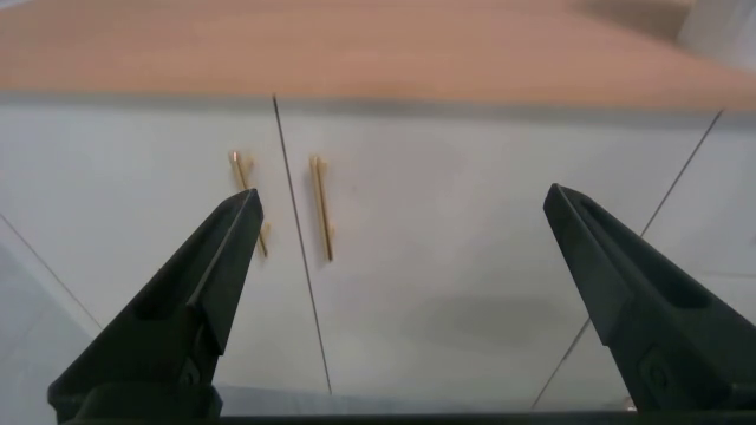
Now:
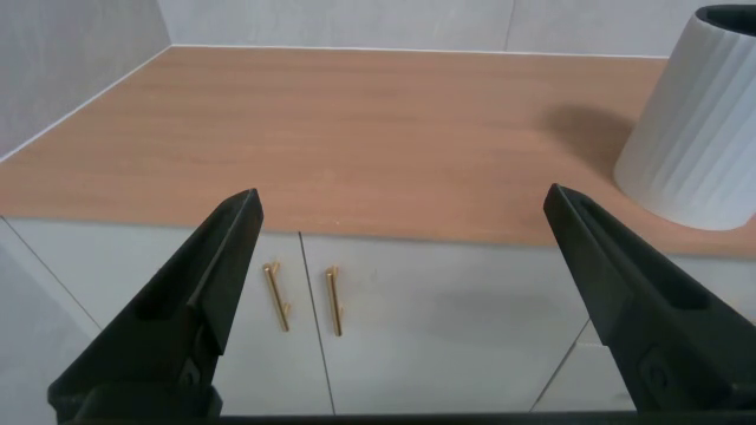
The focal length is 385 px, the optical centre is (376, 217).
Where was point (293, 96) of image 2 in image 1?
out of view
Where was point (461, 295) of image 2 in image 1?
[484, 195]
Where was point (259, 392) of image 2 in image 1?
[240, 357]
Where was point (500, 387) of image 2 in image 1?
[524, 343]
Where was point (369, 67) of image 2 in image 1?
out of view
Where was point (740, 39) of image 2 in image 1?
out of view
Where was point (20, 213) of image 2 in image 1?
out of view
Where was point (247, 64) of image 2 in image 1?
out of view
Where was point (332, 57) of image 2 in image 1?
out of view
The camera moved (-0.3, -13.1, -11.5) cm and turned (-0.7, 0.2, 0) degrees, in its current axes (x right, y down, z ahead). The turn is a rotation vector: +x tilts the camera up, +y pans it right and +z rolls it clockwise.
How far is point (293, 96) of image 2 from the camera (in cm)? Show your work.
Same point in image 1: out of view, so can't triangulate
Depth ≈ 66.7 cm
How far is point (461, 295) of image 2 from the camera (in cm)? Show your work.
Same point in image 1: (484, 195)
Lens distortion: small
Corrected for the turn = (484, 195) rotated by (0.7, -0.2, 0) degrees = (483, 190)
Parallax in y = 190 - 295 = -105 px
Pixels from centre = 190 - 217 = -27 px
Depth = (focal length · move down - pixels from centre · move ahead) / parallax = (385 · (-13.1) - (-27) · (-11.5)) / (-105) = (-5043.5 - 310.5) / (-105) = -5354 / (-105) = 51.0 cm
